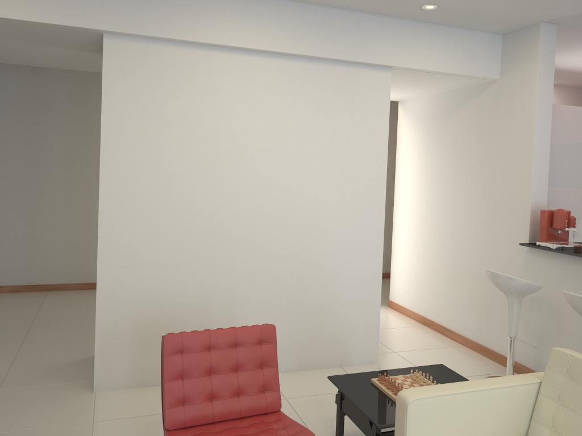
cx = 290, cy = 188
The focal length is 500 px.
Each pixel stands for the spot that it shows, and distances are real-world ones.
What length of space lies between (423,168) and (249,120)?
2.76m

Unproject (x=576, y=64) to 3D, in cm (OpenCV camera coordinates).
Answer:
(343, -149, 604)

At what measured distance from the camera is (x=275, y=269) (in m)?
4.34

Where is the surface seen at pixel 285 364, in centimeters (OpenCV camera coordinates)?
(-5, 154, 441)

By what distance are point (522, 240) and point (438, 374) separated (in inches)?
71.1

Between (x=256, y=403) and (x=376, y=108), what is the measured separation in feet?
9.09

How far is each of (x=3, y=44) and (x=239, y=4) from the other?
6.84 feet

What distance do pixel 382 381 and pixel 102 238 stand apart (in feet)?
7.53

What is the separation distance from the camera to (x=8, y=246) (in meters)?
6.71

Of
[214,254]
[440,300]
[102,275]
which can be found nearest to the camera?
[102,275]

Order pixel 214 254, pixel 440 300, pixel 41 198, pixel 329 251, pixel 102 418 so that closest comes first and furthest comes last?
pixel 102 418
pixel 214 254
pixel 329 251
pixel 440 300
pixel 41 198

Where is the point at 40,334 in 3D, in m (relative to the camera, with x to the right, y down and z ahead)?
(-2.56, 1.50, 5.15)

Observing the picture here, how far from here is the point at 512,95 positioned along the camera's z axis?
15.7 feet

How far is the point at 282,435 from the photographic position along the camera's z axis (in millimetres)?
2647

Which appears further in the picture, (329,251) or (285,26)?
(329,251)

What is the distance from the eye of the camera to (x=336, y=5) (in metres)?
4.28

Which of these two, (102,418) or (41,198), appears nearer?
(102,418)

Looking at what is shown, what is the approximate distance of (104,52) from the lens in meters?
3.81

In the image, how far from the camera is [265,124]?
14.0ft

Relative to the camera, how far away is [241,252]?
424cm

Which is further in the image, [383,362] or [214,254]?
[383,362]

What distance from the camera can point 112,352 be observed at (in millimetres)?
3924

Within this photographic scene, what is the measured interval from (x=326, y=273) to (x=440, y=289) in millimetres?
1901
